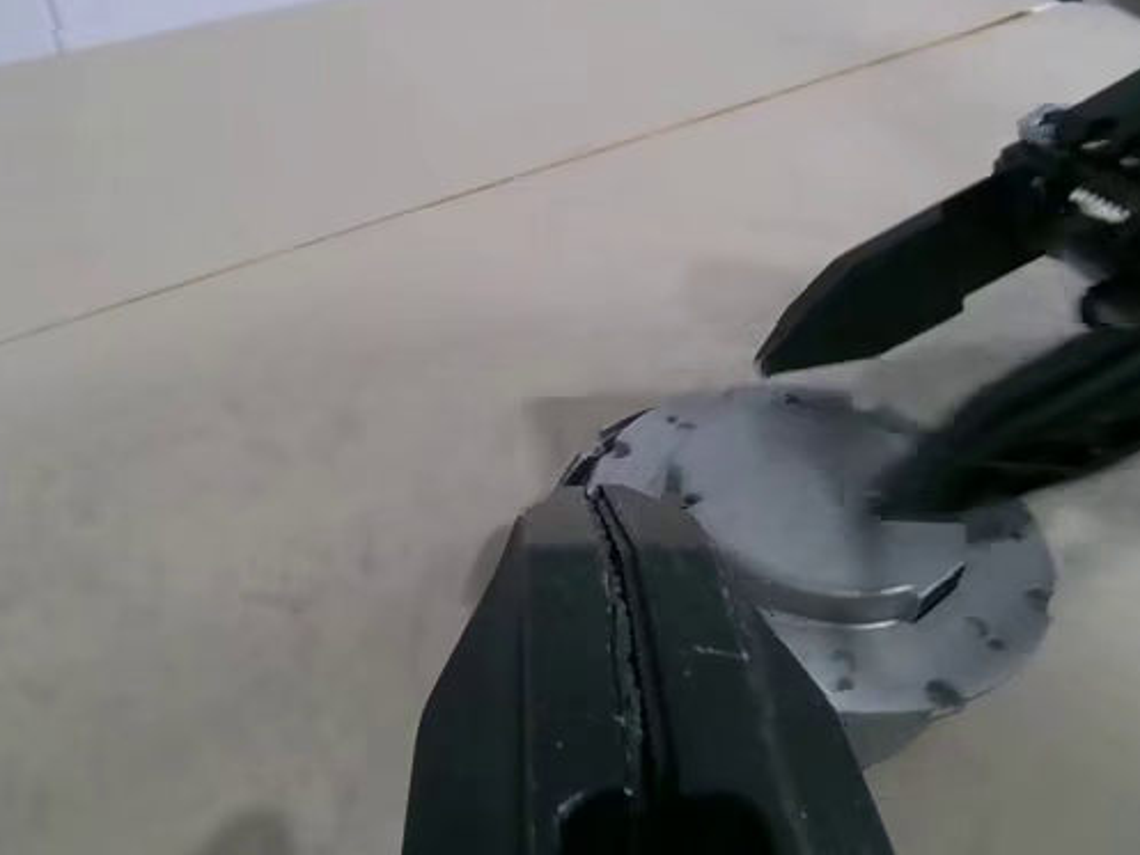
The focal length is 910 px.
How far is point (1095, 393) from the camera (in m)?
0.158
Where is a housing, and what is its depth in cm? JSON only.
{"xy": [902, 672], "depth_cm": 15.9}
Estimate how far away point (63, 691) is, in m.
0.203
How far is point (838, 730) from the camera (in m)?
0.063
